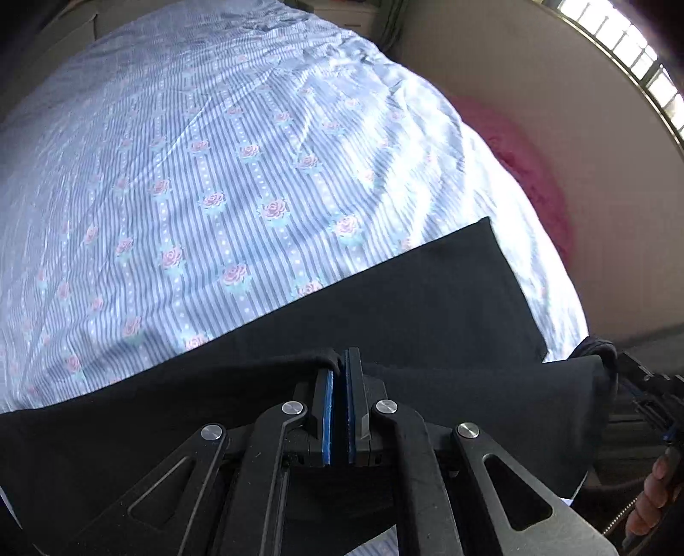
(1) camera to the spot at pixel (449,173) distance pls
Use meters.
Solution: 0.286 m
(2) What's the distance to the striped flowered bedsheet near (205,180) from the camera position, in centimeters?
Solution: 22.5 cm
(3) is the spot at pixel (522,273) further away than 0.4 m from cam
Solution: no
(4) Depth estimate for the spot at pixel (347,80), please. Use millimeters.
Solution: 322 mm
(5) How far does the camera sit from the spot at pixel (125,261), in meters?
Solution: 0.187 m
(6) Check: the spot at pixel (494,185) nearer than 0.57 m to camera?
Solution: yes
